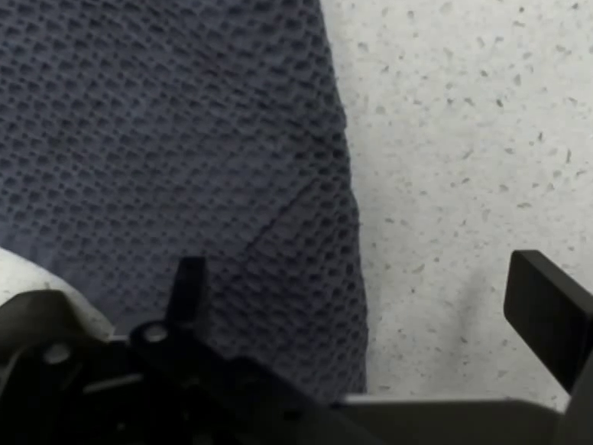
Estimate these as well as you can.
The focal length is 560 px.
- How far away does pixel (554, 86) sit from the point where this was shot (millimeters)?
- About 173 mm.
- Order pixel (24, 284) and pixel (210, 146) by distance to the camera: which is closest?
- Pixel (210, 146).
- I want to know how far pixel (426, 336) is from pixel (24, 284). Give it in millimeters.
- About 144 mm.
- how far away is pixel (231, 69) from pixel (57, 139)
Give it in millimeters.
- About 57 mm.
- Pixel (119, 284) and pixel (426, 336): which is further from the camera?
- Pixel (426, 336).
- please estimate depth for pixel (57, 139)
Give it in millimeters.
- About 158 mm.
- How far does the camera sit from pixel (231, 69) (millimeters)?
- About 144 mm.
